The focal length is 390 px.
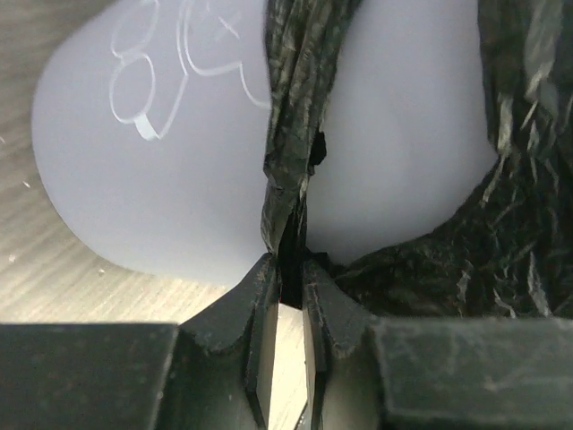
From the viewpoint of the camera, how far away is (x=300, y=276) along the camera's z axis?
0.455 ft

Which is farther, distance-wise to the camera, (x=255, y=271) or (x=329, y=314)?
(x=255, y=271)

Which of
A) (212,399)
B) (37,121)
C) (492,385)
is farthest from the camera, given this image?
(37,121)

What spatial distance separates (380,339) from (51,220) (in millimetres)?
251

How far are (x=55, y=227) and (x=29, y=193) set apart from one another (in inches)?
0.99

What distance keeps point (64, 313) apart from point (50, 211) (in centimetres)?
6.2

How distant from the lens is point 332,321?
0.083m

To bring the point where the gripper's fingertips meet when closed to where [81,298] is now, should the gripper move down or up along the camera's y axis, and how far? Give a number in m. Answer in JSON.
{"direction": "down", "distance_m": 0.035}

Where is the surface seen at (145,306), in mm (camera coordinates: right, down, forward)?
(-105, 68, 288)

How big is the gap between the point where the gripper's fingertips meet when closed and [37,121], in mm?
176

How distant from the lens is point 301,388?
18.38 inches

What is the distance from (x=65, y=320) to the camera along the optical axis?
23.9 centimetres

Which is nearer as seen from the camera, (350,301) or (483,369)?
(483,369)

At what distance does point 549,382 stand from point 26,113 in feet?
0.888

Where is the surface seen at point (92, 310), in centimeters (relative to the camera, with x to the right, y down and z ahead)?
(-12.7, 6.2, 25.4)

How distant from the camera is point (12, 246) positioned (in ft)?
0.712

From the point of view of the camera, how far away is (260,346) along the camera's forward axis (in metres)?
0.087

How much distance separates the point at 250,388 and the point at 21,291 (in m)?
0.207

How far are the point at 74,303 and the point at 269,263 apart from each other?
0.573 ft

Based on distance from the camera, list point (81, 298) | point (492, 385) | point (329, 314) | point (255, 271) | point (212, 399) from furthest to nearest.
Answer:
point (81, 298), point (255, 271), point (329, 314), point (212, 399), point (492, 385)

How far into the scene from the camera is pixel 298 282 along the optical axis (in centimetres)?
14.0

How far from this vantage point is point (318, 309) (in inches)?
3.57

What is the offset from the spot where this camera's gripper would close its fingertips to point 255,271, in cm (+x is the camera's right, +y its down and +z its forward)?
(-1.1, -0.1, -2.6)

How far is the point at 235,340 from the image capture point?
68mm

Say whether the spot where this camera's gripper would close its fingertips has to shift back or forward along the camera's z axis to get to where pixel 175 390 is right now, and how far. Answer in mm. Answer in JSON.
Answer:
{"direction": "back", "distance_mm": 112}

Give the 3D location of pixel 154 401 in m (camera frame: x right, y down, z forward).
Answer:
(-0.011, 0.016, 0.032)

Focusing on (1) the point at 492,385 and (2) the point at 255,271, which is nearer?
(1) the point at 492,385
